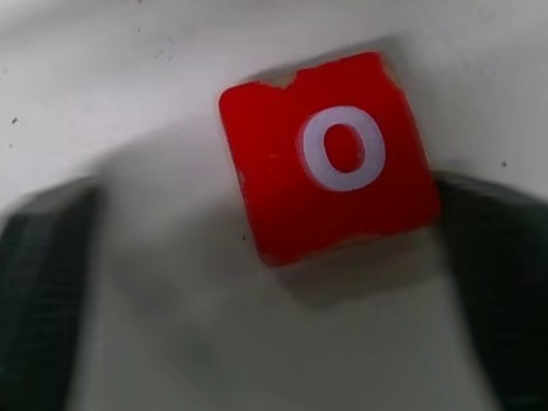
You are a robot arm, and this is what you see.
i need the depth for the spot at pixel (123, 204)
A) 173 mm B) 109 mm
B)
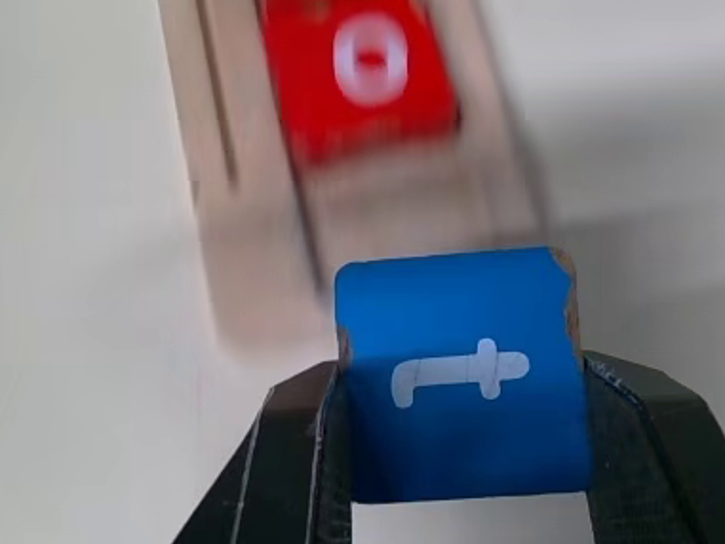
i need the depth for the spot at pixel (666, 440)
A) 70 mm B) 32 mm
A)
